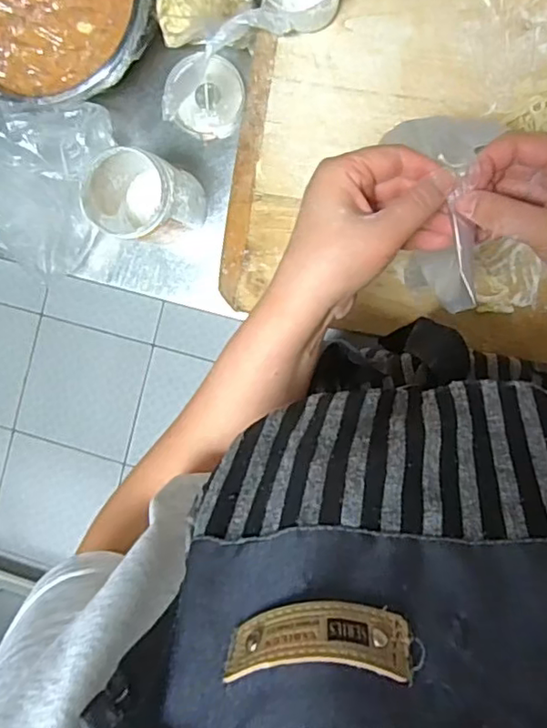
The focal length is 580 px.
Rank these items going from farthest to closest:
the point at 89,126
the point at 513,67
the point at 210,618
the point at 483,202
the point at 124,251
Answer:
the point at 124,251
the point at 89,126
the point at 513,67
the point at 483,202
the point at 210,618

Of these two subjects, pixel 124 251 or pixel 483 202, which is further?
pixel 124 251

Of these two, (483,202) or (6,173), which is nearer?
(483,202)

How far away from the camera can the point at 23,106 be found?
578 mm

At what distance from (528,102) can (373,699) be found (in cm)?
51.9

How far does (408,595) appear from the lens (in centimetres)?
20.2

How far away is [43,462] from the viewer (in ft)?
5.252

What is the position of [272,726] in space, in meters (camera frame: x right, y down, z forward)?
(0.000, 0.096, 0.171)

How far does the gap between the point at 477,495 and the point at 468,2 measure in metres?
0.495

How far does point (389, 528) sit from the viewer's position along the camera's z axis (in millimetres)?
221

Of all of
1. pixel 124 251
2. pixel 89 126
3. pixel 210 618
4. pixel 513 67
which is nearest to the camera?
pixel 210 618

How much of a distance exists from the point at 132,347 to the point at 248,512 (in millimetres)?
1293

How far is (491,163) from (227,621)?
27.4 centimetres

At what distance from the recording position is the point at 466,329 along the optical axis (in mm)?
553

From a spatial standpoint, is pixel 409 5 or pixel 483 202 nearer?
pixel 483 202

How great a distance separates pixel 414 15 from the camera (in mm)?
522

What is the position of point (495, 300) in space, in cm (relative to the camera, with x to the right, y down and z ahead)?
(21.2, -6.1, 54.3)

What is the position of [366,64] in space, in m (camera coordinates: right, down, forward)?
(0.091, -0.295, 0.538)

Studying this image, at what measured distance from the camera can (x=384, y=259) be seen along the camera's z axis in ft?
1.046

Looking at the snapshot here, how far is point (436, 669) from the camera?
0.184 m

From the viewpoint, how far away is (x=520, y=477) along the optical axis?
9.43 inches

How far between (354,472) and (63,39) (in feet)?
1.784

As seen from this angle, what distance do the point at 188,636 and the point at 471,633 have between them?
89mm
